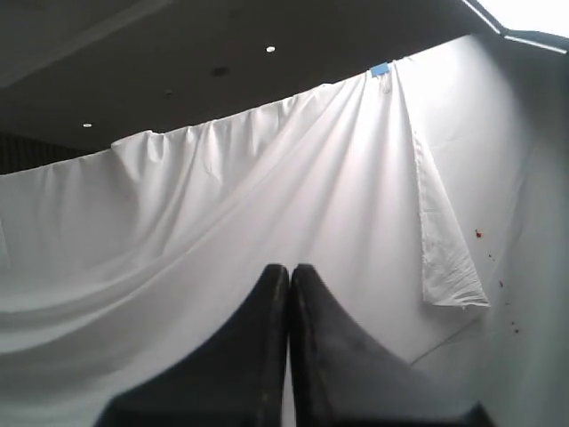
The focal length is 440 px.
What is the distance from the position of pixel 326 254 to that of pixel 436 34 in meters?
0.738

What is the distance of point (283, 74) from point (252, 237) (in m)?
0.584

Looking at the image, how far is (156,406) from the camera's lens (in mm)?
53

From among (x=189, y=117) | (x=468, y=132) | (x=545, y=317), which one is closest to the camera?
(x=545, y=317)

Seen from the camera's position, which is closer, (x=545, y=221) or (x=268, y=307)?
(x=268, y=307)

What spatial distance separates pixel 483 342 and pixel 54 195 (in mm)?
1524

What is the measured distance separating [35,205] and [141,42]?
2.769ft

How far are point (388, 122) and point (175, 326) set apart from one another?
90.2cm

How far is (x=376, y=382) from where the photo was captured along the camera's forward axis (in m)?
0.061

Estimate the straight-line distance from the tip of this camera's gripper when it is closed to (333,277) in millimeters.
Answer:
1164

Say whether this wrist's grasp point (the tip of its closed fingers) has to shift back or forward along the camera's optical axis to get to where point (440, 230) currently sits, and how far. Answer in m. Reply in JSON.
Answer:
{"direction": "forward", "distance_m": 1.066}

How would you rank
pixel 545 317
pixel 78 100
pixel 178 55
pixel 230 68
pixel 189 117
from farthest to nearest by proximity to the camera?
1. pixel 189 117
2. pixel 78 100
3. pixel 230 68
4. pixel 178 55
5. pixel 545 317

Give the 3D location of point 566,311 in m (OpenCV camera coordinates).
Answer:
(0.698, 0.286, 1.091)

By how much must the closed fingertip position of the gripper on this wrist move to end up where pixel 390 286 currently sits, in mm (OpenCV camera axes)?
(293, 217, 1091)

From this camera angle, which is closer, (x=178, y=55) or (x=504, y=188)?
(x=504, y=188)

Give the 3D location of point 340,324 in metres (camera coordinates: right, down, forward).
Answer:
(0.011, 0.024, 0.083)

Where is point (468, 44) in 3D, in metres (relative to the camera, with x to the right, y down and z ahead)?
(0.515, -0.420, 1.231)

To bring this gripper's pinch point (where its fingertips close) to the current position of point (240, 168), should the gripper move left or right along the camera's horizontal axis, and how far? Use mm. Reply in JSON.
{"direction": "left", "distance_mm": 141}

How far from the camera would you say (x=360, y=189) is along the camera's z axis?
126.8cm

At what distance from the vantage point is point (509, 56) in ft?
3.916

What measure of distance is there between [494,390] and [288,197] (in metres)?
0.741

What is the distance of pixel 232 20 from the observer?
1203mm

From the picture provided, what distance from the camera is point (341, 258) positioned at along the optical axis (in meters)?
1.258

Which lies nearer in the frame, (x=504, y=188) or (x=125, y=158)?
(x=504, y=188)

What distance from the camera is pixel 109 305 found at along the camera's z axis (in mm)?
1455

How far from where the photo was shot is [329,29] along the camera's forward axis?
1.293 meters

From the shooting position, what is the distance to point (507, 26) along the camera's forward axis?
1.127 metres
